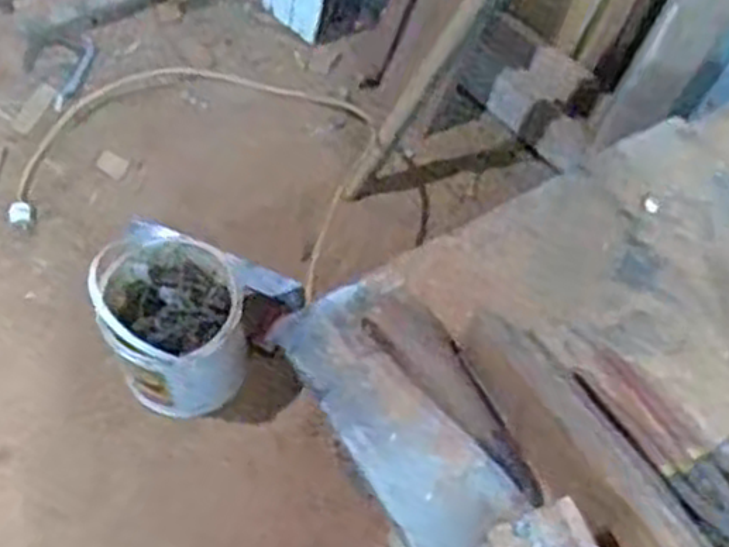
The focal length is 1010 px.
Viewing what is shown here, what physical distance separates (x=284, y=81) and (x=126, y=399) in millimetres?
616

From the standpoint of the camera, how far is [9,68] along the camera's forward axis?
5.718 feet

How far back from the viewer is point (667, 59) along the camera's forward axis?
138.5cm

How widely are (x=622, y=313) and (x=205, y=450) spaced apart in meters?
0.659

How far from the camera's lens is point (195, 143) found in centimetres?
168.4

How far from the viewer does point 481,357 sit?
84.0cm

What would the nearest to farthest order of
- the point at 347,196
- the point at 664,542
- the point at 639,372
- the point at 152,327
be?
the point at 664,542, the point at 639,372, the point at 152,327, the point at 347,196

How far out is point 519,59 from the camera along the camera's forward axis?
164.6 cm

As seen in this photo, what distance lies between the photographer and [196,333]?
1.333m

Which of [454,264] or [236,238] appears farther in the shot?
[236,238]

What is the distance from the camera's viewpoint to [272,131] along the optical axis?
1.677 m

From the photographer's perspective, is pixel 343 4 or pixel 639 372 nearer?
pixel 639 372

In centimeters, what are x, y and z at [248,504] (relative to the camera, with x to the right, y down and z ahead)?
(-15.6, 31.1, 136.3)

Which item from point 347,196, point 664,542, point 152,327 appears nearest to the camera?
point 664,542

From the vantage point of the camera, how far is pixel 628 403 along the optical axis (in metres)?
0.917

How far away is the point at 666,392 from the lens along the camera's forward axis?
0.932 metres

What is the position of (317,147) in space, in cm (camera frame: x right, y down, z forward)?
(-7.6, -20.7, 165.8)

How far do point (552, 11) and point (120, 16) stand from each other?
2.490ft

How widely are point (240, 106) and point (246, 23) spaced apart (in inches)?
7.34

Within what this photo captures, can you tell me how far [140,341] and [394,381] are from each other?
51.3cm

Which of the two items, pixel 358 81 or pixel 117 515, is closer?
pixel 117 515

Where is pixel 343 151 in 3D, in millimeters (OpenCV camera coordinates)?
(-34, -199, 1646)

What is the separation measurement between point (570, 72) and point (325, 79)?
16.26 inches
